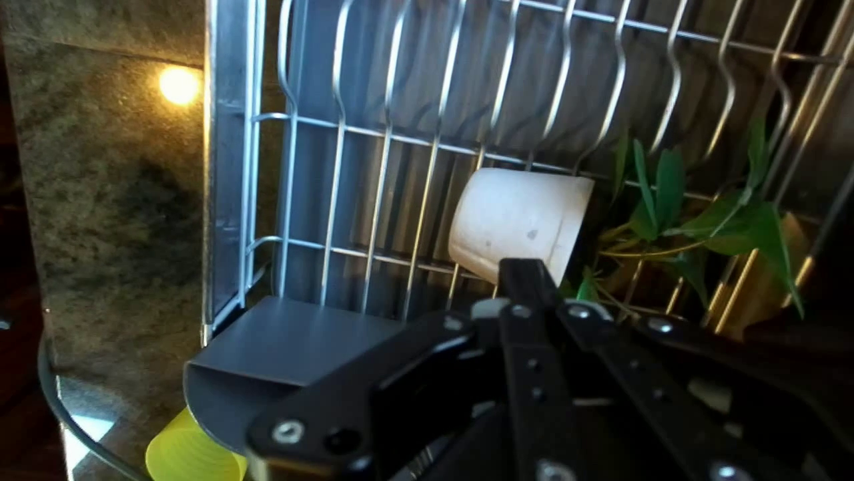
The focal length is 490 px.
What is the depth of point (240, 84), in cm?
27.1
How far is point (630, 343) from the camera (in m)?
0.109
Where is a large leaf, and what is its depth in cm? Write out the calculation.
Position in the image: (671, 169)
Opposite edges: (669, 227), (671, 151)
Span in pixels = √((671 − 669)² + (227 − 151)²) = 76 px
Actual span ≈ 4.4 cm
Depth = focal length × actual span ÷ span in pixels = 490 × 4.4 ÷ 76 = 28.4 cm
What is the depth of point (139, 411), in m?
0.473
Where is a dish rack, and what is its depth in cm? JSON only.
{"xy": [377, 95], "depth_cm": 32.0}
